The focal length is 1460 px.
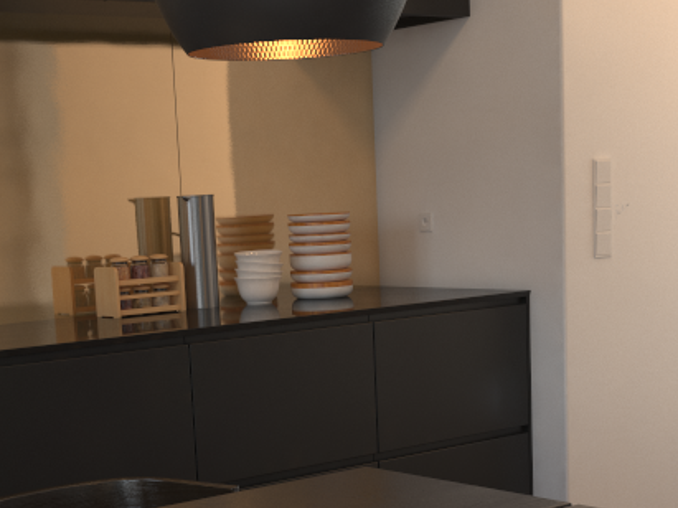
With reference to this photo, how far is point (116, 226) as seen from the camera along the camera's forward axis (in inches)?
175

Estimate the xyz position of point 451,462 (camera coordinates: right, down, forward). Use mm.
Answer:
(338, 626, 4364)

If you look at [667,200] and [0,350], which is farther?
[667,200]

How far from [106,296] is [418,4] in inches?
51.0

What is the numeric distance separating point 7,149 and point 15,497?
5.50 ft

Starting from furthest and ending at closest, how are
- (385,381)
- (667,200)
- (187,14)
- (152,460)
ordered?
(667,200) > (385,381) > (152,460) > (187,14)

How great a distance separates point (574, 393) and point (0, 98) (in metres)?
1.91

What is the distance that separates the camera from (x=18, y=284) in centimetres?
423

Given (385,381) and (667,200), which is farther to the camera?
(667,200)

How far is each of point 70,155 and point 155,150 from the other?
0.30 m

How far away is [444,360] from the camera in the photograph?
434cm

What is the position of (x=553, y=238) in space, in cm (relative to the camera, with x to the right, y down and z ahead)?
(65, -4, 448)

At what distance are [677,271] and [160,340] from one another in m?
1.89

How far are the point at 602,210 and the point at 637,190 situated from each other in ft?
0.59

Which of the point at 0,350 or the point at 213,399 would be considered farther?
the point at 213,399

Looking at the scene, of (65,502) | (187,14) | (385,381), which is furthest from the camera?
(385,381)

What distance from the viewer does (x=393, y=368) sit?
4.21 m

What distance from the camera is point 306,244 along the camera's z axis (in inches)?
181

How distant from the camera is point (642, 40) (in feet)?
15.3

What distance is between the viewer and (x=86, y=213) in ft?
14.4

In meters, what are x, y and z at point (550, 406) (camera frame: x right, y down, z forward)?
(0.65, 0.47, 4.53)

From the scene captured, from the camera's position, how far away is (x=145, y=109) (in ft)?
14.8

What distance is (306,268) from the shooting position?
4.61m
